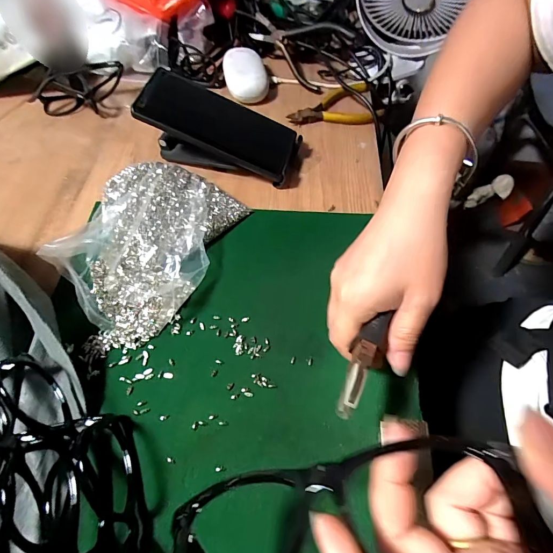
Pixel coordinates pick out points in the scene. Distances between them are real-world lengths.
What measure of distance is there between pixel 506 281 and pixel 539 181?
15.68 inches

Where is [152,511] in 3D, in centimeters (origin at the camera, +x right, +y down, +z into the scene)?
(-8.3, 15.7, 23.8)

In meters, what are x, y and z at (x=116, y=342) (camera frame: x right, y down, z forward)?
(-0.134, 0.055, 0.295)

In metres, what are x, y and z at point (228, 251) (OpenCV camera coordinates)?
(-0.046, -0.024, 0.339)

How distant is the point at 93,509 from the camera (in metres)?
0.23

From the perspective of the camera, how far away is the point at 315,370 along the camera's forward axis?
284 millimetres

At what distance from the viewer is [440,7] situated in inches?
17.42

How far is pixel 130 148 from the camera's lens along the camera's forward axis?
0.42m

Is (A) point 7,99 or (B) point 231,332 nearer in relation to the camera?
(B) point 231,332

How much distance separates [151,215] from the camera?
332 mm

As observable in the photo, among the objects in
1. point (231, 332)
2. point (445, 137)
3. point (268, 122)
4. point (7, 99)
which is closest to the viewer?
point (445, 137)

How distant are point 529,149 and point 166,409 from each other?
1.70 meters

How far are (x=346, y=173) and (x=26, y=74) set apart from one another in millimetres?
470

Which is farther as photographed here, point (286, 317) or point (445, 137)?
point (286, 317)

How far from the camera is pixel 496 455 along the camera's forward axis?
0.434 feet

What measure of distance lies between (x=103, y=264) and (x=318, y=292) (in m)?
0.20

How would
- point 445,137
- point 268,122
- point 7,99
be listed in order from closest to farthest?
point 445,137 → point 268,122 → point 7,99

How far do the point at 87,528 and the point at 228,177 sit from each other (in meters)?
0.33

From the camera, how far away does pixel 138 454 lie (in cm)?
25.5

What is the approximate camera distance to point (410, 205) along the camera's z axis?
21.5 cm

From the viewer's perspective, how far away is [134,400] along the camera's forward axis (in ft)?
0.89

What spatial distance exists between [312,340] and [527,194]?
1372 millimetres

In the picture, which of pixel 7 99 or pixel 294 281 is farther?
pixel 7 99
